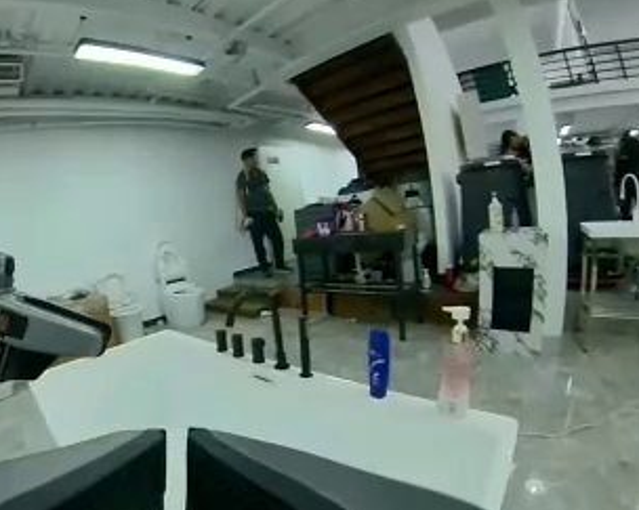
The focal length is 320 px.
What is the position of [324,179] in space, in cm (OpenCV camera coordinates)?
(14.0, -149.9, 656.5)

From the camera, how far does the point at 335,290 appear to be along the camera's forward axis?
122.00 inches

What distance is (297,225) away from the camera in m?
3.672

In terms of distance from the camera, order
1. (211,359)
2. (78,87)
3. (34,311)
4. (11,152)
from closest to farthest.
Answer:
1. (34,311)
2. (211,359)
3. (11,152)
4. (78,87)

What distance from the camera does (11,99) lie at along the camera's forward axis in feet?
5.835

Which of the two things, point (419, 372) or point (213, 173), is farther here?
point (213, 173)

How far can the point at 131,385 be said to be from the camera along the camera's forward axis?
918 mm

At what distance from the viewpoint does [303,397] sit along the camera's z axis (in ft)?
3.122

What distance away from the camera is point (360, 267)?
3.108 metres

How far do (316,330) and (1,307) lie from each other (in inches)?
117.34

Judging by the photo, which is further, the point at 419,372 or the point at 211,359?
the point at 419,372

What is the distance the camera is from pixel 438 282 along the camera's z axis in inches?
122.68

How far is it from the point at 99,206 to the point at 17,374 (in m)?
3.441

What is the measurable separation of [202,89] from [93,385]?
3815mm

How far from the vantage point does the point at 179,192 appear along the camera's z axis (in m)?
3.766

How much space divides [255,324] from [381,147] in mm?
3101

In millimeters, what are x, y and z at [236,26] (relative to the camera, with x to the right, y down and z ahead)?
(-581, -2115, 2565)

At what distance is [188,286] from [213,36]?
265.8 centimetres

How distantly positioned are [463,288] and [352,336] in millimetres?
1023

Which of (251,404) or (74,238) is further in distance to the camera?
(74,238)

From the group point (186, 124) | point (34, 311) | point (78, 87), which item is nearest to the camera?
point (34, 311)

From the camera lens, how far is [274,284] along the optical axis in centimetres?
395.0

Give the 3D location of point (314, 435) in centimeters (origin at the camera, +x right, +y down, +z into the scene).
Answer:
(1.4, 48.7, 82.3)
